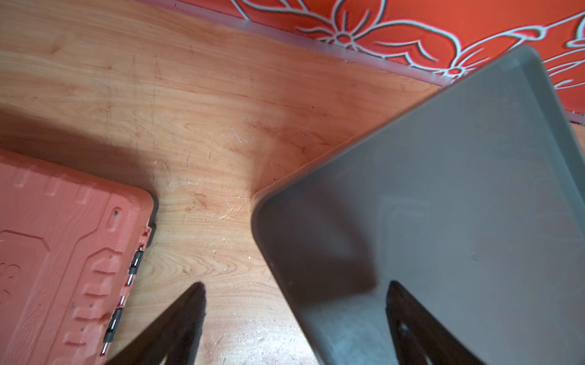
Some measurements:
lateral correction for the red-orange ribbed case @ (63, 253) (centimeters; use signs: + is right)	-22.2
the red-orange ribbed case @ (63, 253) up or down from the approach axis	down
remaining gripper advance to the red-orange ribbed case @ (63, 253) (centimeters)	8.1
